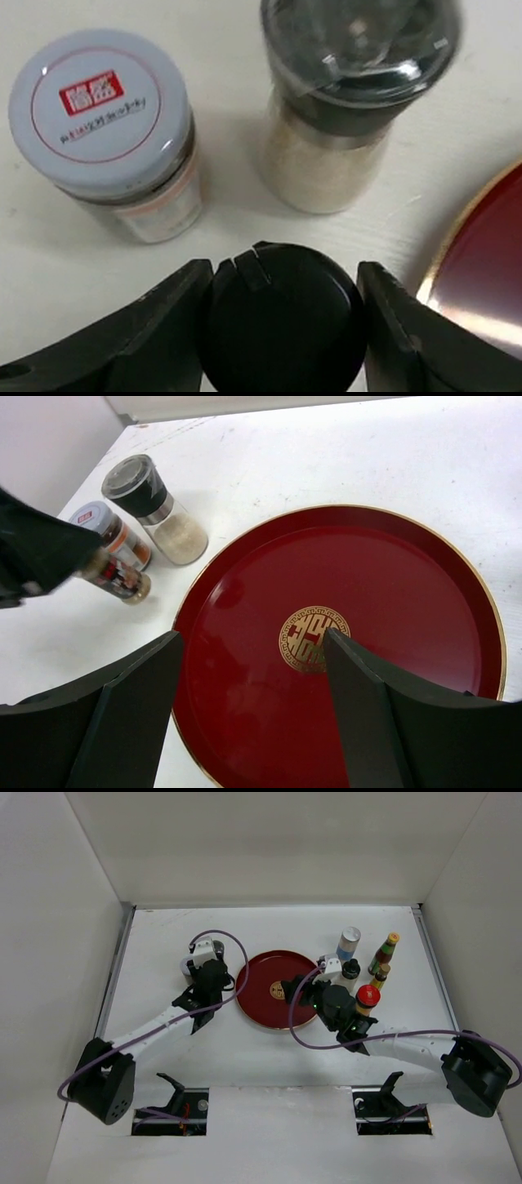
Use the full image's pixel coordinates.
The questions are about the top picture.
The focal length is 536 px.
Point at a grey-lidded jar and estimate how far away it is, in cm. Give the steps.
Location: (106, 125)
Endpoints: (73, 198), (166, 55)
Size in the image = sqrt((166 - 73)^2 + (198 - 55)^2) = 171 px
Actual size ≈ 6.1 cm
Distance from the camera = focal length * actual size / size in the image = 536 * 6.1 / 171 = 19.1 cm
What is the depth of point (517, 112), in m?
0.309
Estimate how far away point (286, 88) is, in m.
0.171
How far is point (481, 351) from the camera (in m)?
0.083
